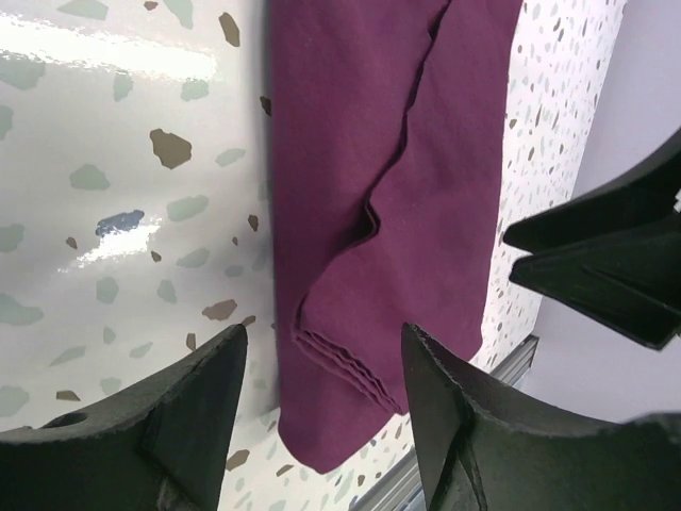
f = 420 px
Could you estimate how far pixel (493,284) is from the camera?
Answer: about 55.9 centimetres
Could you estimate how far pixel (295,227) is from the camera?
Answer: about 21.4 centimetres
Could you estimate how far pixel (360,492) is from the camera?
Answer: about 43.7 centimetres
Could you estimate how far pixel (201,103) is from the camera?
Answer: about 18.0 centimetres
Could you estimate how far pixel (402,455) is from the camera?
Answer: about 49.9 centimetres
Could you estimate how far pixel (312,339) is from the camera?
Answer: about 18.3 centimetres
